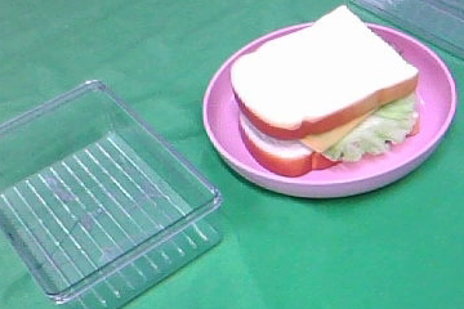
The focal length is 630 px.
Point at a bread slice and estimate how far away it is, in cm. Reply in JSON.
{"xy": [329, 72], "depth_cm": 50.7}
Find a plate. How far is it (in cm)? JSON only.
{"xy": [374, 171], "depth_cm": 48.1}
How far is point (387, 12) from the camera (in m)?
0.641
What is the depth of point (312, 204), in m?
0.497
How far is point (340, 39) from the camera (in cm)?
53.1
